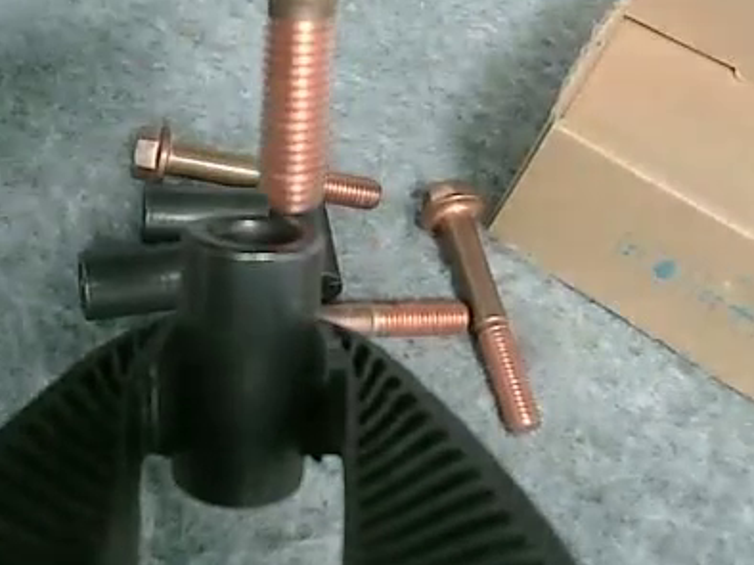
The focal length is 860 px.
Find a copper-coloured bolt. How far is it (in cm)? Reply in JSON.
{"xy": [452, 207], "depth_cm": 25.4}
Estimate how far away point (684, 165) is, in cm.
30.5
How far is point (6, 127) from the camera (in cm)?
25.3
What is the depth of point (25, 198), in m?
0.238
